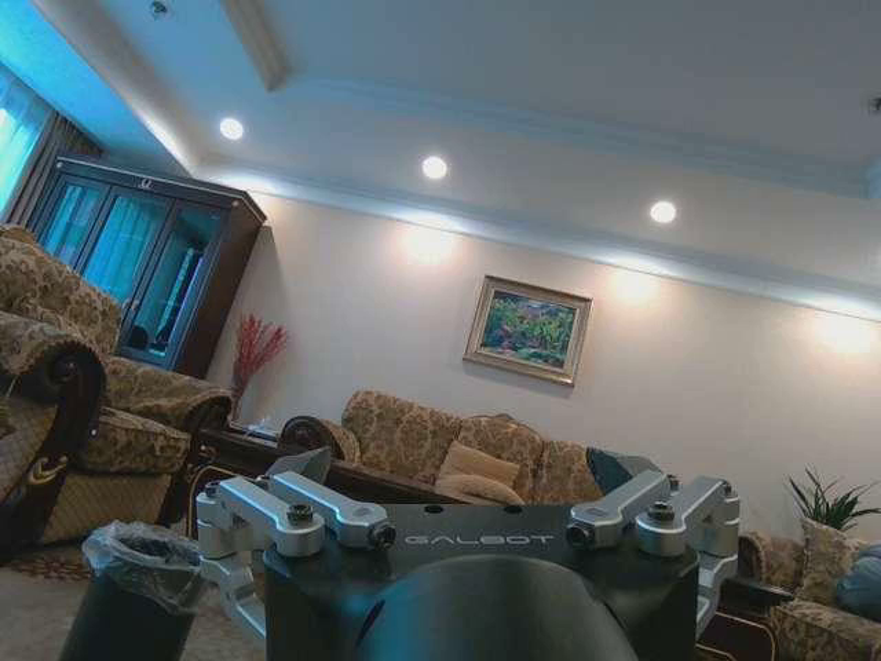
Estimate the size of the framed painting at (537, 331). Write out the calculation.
Actual size ≈ 79.1 cm
Edge pixels: (474, 315), (582, 343)
Apparent size = √((582 − 474)² + (343 − 315)²) = 112 px
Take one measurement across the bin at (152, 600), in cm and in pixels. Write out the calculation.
Actual size ≈ 20.7 cm
Edge pixels: (88, 588), (196, 609)
Apparent size = √((196 − 88)² + (609 − 588)²) = 110 px
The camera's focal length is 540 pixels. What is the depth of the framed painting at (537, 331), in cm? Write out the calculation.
Depth = focal length × actual size ÷ apparent size = 540 × 79.1 ÷ 112 = 381.4 cm
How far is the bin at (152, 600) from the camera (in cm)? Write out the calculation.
Depth = focal length × actual size ÷ apparent size = 540 × 20.7 ÷ 110 = 101.6 cm
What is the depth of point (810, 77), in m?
2.426
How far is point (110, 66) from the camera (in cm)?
332.0
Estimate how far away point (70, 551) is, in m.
1.785
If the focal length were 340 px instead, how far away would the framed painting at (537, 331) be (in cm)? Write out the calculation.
Depth = focal length × actual size ÷ apparent size = 340 × 79.1 ÷ 112 = 240.1 cm
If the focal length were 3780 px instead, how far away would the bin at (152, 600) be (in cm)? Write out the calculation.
Depth = focal length × actual size ÷ apparent size = 3780 × 20.7 ÷ 110 = 711.3 cm
